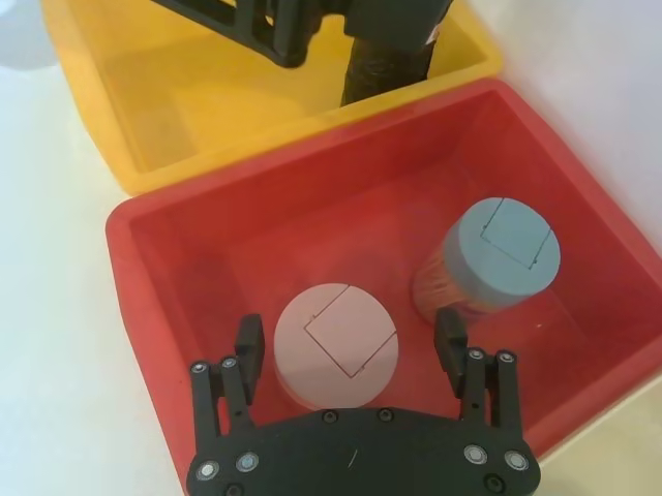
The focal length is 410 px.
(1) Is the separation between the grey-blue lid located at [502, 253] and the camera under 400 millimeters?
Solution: Yes
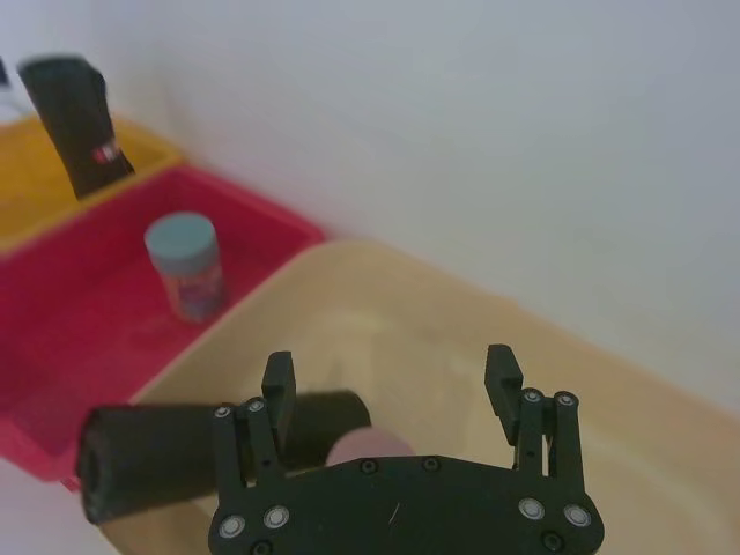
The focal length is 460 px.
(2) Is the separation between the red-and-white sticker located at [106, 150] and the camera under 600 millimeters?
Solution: Yes
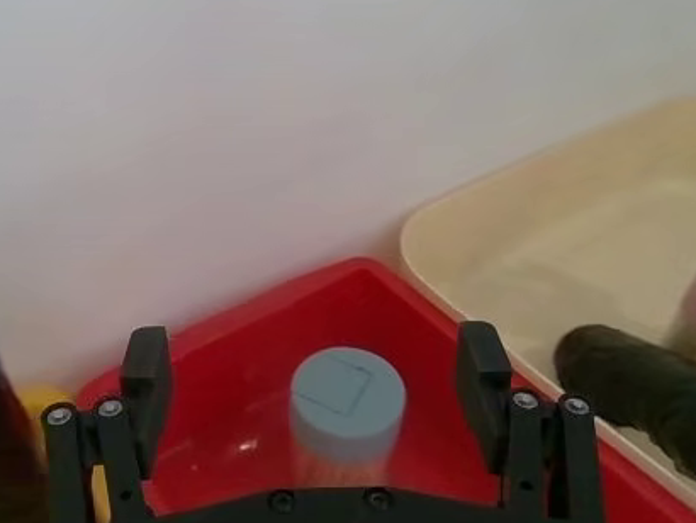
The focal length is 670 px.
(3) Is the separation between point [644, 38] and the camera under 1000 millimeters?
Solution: Yes
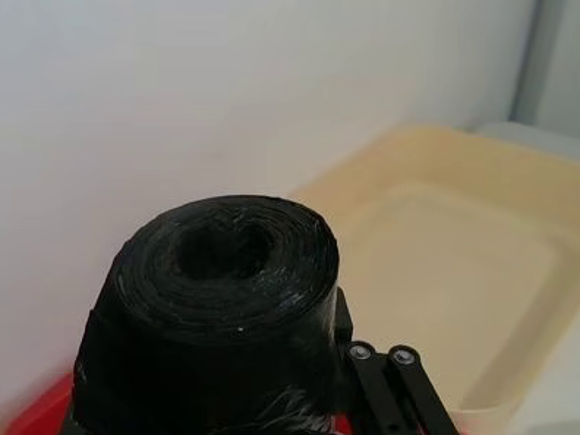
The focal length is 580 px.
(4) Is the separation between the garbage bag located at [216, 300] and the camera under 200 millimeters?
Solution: Yes
